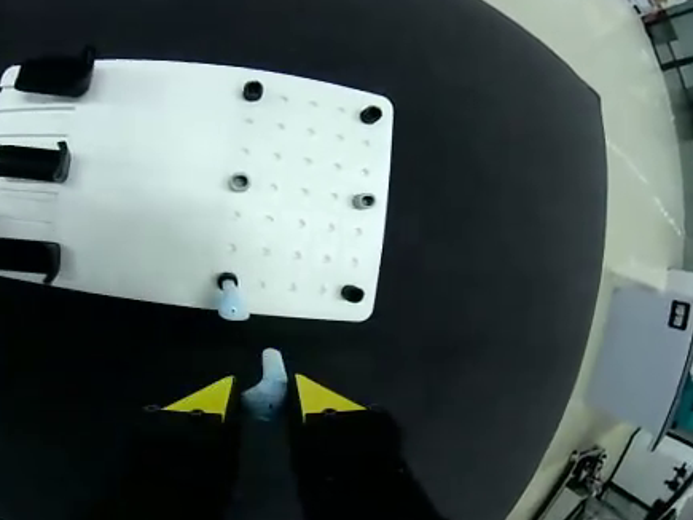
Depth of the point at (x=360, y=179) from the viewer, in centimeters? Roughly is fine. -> about 22 cm
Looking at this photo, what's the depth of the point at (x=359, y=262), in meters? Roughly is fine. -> about 0.23 m
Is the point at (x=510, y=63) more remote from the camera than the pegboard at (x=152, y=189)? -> yep
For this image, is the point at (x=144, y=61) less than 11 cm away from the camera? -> nope
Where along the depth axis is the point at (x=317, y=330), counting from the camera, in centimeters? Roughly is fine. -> about 22 cm
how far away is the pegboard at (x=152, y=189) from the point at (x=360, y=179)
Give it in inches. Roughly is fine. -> about 5 in
